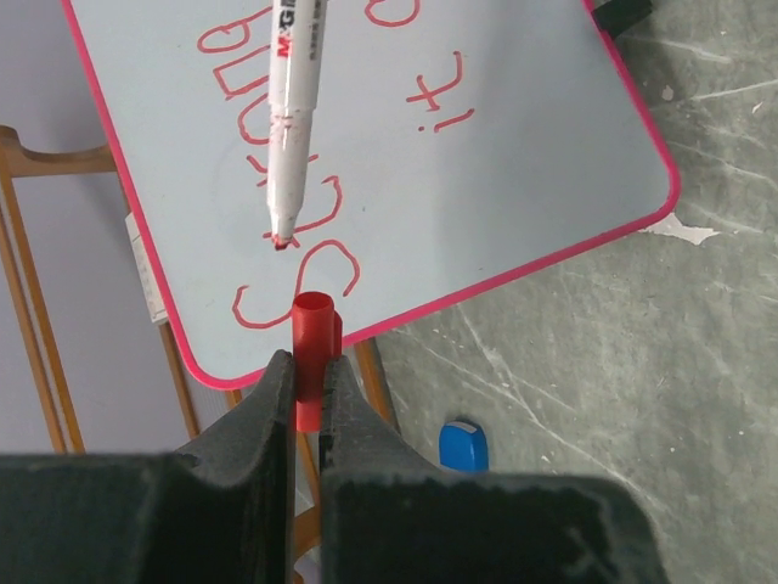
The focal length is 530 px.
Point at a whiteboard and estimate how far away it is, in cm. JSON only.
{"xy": [490, 164], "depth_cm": 30.2}
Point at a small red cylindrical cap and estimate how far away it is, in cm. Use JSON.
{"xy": [314, 337], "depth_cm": 13.5}
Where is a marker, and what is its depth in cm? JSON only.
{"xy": [289, 175], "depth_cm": 10.8}
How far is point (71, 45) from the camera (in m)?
0.610
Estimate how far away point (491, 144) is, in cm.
30.3
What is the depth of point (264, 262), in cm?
29.6
